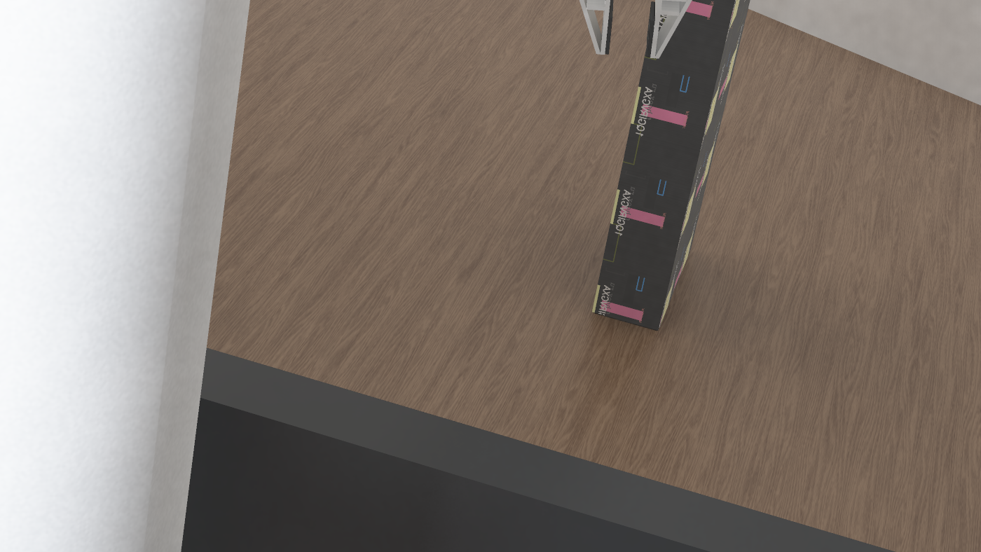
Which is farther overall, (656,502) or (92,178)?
(656,502)

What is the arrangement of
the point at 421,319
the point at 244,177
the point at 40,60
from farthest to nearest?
the point at 244,177 → the point at 421,319 → the point at 40,60

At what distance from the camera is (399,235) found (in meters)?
2.527

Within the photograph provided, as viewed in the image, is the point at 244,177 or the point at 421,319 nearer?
the point at 421,319

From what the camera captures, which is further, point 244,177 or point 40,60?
point 244,177

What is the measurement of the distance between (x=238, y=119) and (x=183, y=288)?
258.9cm

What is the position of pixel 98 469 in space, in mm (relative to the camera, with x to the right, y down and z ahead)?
(-55, 27, 229)

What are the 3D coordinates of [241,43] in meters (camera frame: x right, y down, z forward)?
(-0.034, -0.032, 0.224)

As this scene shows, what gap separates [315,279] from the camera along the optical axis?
2389 mm

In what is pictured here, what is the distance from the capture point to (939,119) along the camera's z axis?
3.177 metres

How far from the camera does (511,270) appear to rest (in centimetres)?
248.8

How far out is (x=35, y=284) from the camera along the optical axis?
0.210 m

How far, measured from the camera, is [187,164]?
0.218m

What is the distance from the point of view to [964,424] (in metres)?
2.307

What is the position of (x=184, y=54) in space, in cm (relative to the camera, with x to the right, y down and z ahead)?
(-3.9, -2.8, 20.9)

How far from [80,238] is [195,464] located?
8.41 inches

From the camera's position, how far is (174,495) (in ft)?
0.821

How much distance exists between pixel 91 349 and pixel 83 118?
3.4 centimetres

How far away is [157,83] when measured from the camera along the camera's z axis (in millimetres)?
208

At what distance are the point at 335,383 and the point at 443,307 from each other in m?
0.255

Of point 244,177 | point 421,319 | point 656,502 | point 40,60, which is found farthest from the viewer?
point 244,177

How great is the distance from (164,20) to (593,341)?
216.2 centimetres

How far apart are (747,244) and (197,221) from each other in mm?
2472
